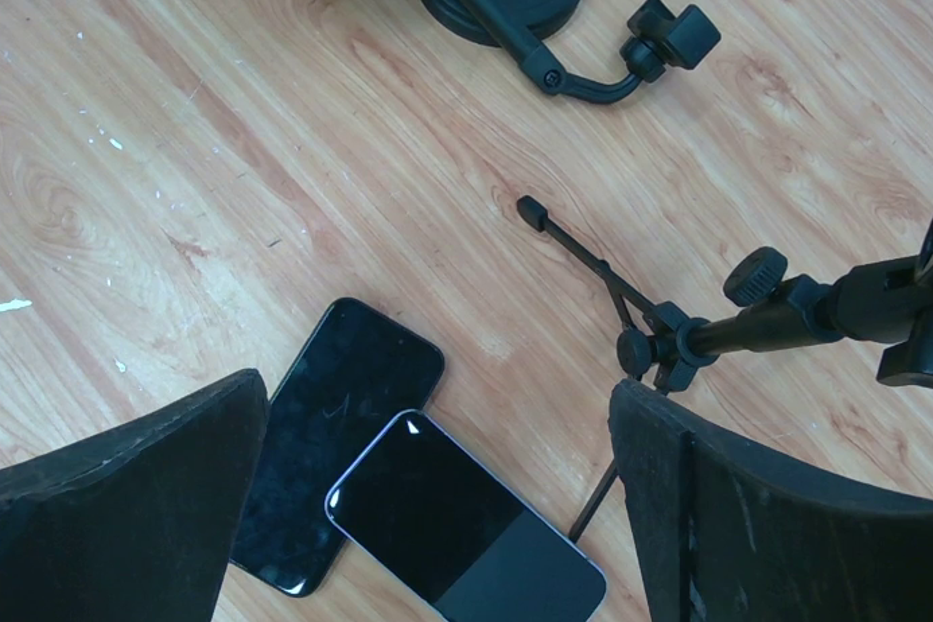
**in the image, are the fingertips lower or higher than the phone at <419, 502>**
higher

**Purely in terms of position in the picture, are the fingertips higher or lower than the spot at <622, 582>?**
higher

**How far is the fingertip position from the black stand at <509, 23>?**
26.5 centimetres

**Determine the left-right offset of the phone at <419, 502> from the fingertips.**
1.4 centimetres to the left

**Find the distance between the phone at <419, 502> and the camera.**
29.6 centimetres

